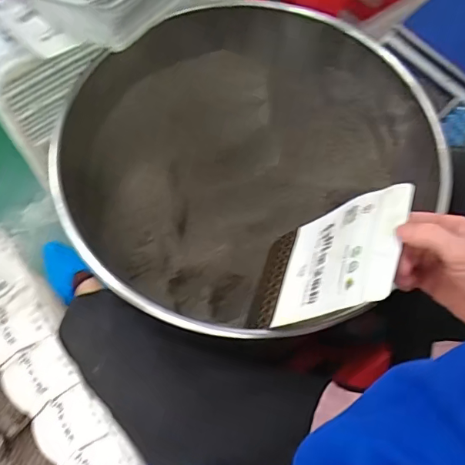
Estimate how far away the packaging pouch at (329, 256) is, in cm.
48.9
